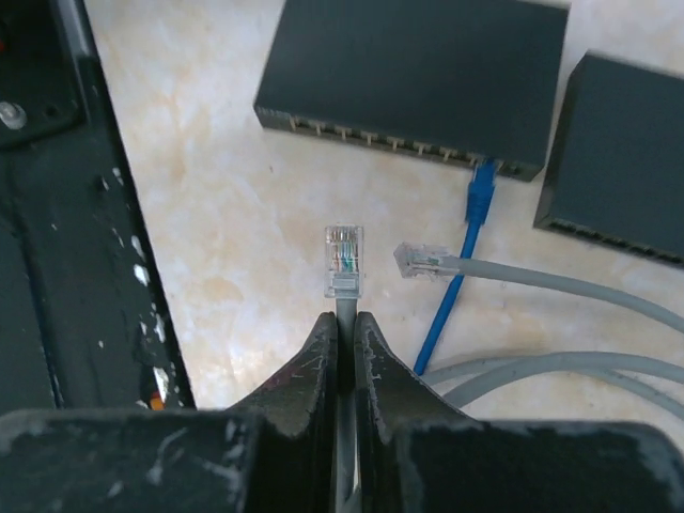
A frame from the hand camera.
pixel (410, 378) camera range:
92 millimeters
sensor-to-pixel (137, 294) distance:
258 millimeters
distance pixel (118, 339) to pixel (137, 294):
26 millimeters
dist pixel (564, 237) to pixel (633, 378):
82 millimeters
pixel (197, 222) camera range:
266 millimeters
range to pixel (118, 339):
253 millimeters
